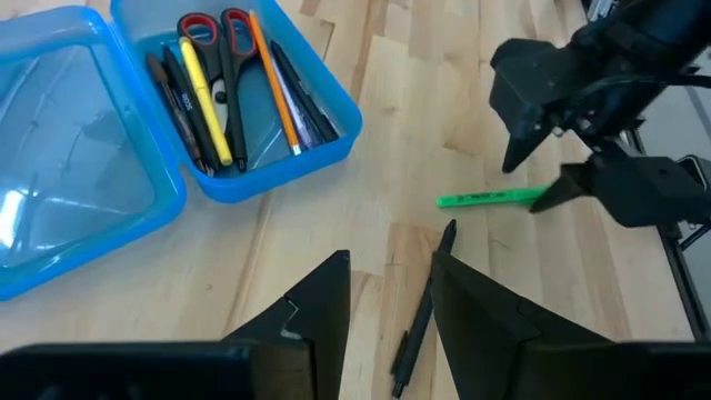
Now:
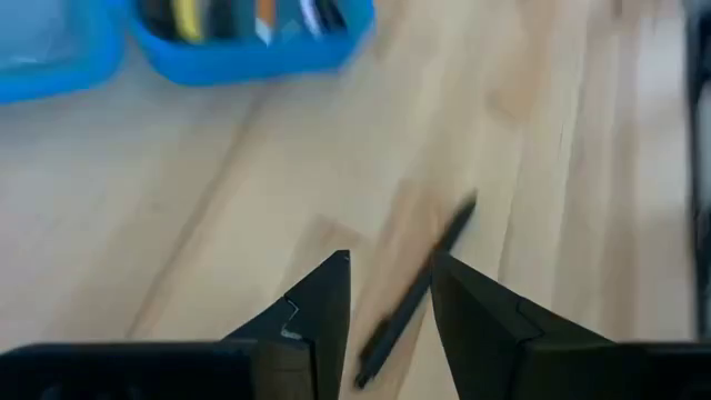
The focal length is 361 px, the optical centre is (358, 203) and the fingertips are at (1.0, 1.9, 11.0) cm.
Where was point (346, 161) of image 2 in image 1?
[344, 220]
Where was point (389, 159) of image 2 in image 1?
[377, 210]
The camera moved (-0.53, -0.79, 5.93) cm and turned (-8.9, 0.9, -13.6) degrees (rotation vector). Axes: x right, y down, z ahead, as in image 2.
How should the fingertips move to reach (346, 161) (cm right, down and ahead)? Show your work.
Same point in image 1: (344, 220)
Lens distortion: small
Corrected for the turn = (344, 220) rotated by (8.9, -0.9, 13.6) degrees = (341, 160)
Shift in x = 341 - 346 = -5 px, too small to triangulate
Depth ~ 23.8 cm
Right of the camera = (x - centre x) * depth / focal length = (346 - 358) * 23.8 / 361 = -0.8 cm
Down from the camera = (y - centre y) * depth / focal length = (161 - 203) * 23.8 / 361 = -2.8 cm
Offset = (right, down, depth) - fingertips = (-0.8, -2.8, 23.8) - (1.0, 1.9, 11.0) = (-1.8, -4.7, 12.8) cm
Would closing now pinch that exact spot? no
